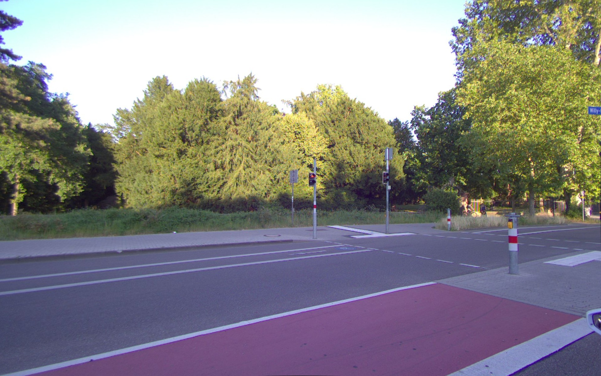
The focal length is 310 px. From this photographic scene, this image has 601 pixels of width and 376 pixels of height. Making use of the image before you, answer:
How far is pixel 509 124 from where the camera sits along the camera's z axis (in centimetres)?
2416

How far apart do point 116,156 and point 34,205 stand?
70.3 ft

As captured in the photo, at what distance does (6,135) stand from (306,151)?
105 ft

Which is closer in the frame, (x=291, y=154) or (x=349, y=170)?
(x=291, y=154)

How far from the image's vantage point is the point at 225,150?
3501cm

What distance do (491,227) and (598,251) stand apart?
9.42 meters

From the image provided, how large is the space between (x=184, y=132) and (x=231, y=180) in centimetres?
767

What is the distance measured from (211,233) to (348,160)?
86.6 ft

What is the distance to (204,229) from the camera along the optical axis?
50.3ft

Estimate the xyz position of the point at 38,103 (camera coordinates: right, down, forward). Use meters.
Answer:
(-28.47, -8.97, 33.27)

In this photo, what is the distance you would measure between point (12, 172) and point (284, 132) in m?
28.6

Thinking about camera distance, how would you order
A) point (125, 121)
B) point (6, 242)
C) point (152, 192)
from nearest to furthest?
1. point (6, 242)
2. point (152, 192)
3. point (125, 121)

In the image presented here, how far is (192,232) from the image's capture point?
14.1m

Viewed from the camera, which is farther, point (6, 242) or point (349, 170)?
point (349, 170)

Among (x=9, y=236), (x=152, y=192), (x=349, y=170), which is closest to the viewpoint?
(x=9, y=236)

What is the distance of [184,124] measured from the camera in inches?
1287

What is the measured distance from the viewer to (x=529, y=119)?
75.3ft

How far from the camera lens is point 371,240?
12.4 metres

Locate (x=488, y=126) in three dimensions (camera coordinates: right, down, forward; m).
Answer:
(15.07, -4.96, 25.03)

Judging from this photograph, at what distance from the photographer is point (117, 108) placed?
140 feet

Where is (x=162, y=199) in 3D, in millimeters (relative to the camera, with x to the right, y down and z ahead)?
(-14295, 912, 31341)

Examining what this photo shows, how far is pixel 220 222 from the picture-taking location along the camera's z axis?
16644 millimetres

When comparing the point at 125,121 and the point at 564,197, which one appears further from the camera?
the point at 125,121
